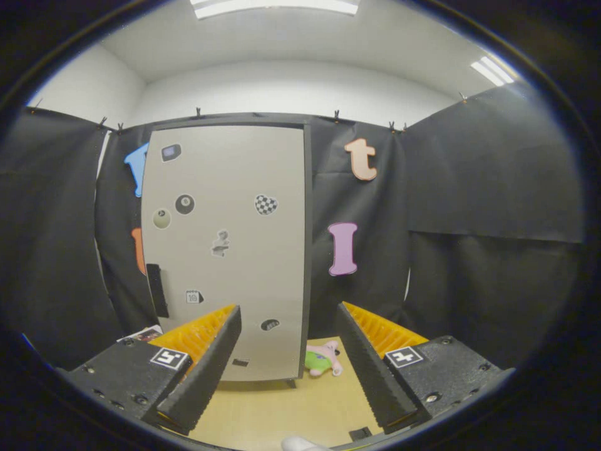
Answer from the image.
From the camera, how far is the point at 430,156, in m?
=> 0.780 metres.
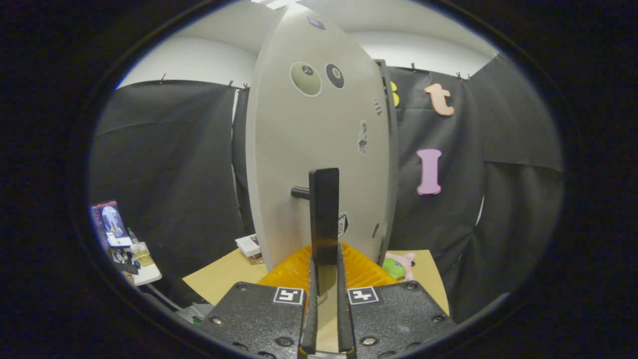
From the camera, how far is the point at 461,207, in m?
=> 0.823 metres.
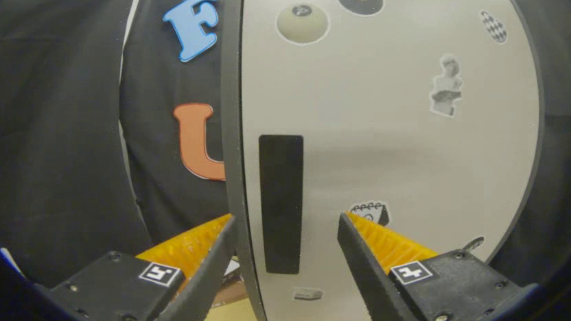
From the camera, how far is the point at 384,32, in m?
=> 0.155 metres.
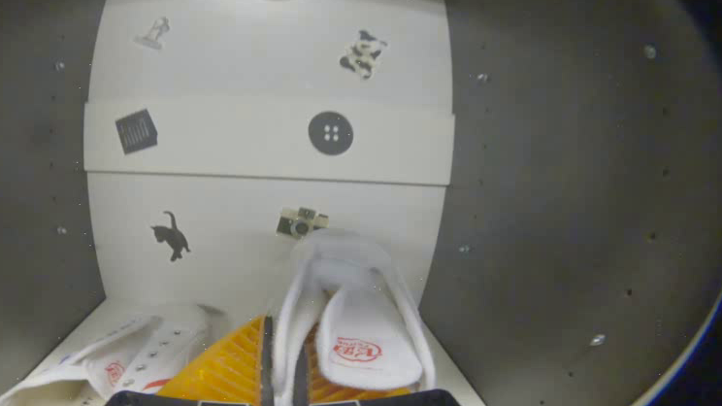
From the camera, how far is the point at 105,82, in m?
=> 0.202 metres.
